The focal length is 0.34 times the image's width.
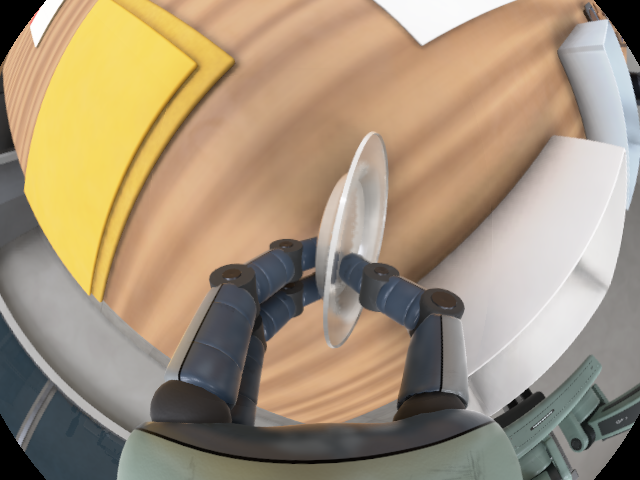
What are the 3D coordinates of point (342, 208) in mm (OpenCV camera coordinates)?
(7, -10, 66)

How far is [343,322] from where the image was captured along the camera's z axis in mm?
114

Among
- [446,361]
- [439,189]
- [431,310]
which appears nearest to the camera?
[446,361]

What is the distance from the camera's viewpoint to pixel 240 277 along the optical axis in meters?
0.073

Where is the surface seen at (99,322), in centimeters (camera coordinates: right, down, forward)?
(-193.7, 72.5, 112.4)

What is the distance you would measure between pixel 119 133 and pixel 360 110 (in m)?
0.200

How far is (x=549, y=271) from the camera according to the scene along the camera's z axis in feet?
0.295

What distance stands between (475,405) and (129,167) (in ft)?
1.529

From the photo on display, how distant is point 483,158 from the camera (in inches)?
6.02

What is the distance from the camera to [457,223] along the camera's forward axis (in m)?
0.176

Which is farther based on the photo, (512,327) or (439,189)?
(439,189)

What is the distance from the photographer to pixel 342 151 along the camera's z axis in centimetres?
15.0

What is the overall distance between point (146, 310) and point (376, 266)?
0.878ft

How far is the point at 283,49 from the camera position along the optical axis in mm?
117

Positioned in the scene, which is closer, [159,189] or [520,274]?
[520,274]

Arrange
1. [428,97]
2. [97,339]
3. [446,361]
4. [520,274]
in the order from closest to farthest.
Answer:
[446,361] < [520,274] < [428,97] < [97,339]

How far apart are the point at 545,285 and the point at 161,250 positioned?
31.3 centimetres

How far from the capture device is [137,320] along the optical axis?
207 mm

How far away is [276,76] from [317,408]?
43.4cm

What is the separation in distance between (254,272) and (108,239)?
214mm

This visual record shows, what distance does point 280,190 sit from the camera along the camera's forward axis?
15.9 cm

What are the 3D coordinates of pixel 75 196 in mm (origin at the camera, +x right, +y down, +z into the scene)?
(-265, -47, 126)

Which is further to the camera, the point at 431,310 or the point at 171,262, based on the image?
the point at 171,262
